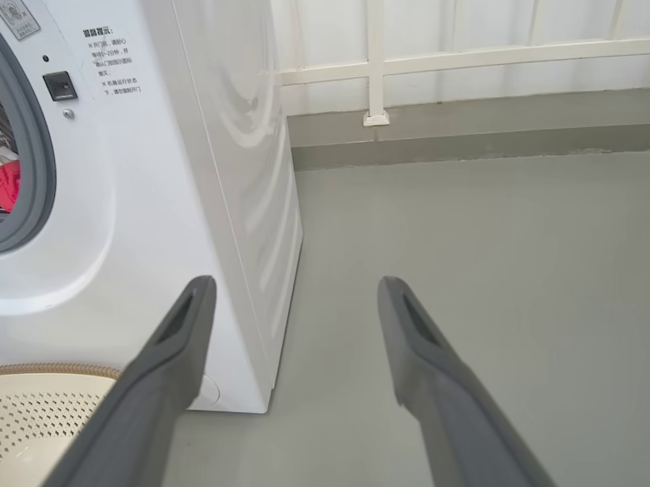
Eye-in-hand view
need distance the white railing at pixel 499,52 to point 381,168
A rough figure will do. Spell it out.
thirty-seven centimetres
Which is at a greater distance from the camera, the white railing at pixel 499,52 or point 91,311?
the white railing at pixel 499,52
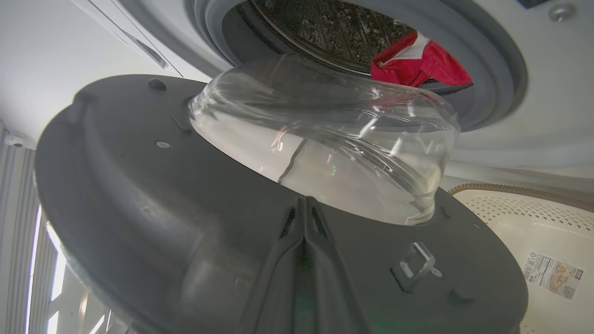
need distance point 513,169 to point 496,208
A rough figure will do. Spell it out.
eleven centimetres
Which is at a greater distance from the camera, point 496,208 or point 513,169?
point 496,208
